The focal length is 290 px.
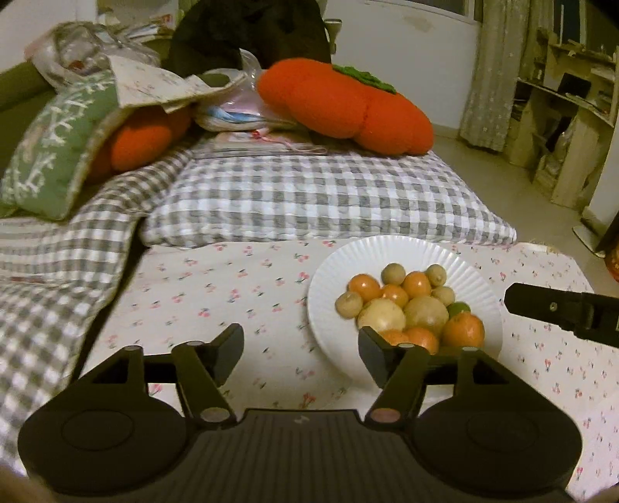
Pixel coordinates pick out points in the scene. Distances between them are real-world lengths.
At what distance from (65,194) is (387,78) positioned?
217.5 cm

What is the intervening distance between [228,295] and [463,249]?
13.32 inches

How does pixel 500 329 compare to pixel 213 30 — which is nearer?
pixel 500 329

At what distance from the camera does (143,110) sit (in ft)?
1.406

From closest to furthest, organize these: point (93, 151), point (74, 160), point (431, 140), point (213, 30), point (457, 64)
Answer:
point (74, 160) → point (93, 151) → point (431, 140) → point (213, 30) → point (457, 64)

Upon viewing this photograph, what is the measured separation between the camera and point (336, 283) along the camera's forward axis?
0.984 ft

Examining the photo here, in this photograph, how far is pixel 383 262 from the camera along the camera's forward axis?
332 millimetres

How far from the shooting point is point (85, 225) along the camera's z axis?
0.325 meters

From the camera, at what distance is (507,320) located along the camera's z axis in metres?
0.298

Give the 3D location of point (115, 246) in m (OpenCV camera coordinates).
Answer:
(-0.243, -0.024, 0.322)

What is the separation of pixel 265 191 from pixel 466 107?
224.5 centimetres

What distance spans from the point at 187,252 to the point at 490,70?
7.296 ft

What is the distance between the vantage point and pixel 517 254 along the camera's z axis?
384 mm

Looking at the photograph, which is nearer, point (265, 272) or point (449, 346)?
point (449, 346)

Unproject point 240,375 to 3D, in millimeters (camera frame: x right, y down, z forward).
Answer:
(-58, 106, 259)

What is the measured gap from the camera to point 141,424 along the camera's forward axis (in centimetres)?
5.1

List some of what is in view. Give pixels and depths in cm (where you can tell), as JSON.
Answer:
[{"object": "white paper plate", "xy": [410, 252], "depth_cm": 33.4}, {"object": "green cushion", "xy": [58, 147]}, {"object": "grey checked quilt", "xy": [310, 197], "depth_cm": 38.8}, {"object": "orange pumpkin cushion", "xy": [344, 105], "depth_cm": 40.2}, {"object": "green lime", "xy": [459, 308], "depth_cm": 25.9}]

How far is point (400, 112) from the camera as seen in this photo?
43.4 cm
